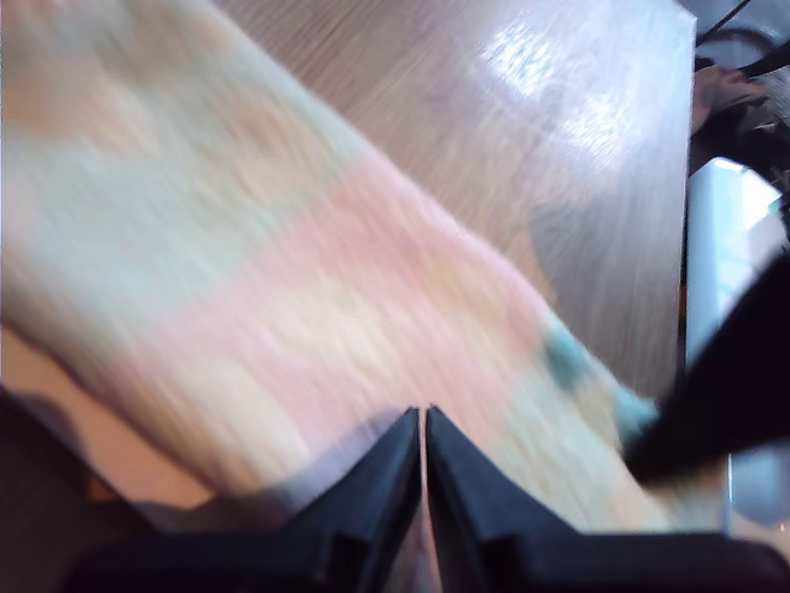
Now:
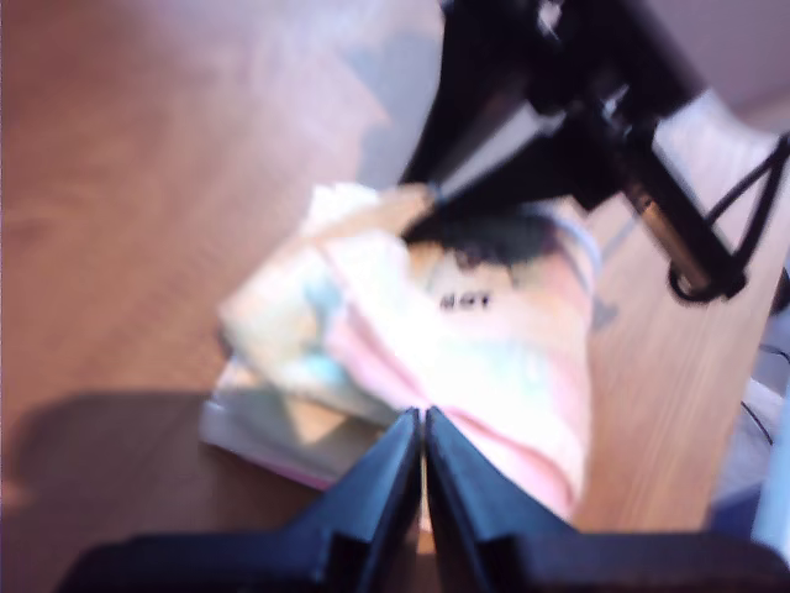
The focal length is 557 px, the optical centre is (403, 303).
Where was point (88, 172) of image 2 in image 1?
out of view
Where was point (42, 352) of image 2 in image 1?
out of view
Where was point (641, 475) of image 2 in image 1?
hidden
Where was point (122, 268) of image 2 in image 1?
out of view
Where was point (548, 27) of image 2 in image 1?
out of view
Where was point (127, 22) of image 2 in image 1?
out of view
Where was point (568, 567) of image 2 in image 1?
on the gripper
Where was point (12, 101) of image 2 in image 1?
out of view
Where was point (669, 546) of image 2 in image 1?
on the gripper
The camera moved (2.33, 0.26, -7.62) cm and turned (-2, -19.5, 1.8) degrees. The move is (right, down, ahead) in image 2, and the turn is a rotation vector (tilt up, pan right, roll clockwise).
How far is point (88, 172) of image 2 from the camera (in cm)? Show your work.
Match in image 1: out of view, so can't triangulate
Estimated depth ≈ 22.8 cm
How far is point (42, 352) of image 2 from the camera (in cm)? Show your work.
Match in image 1: out of view, so can't triangulate
Estimated depth ≈ 19.3 cm
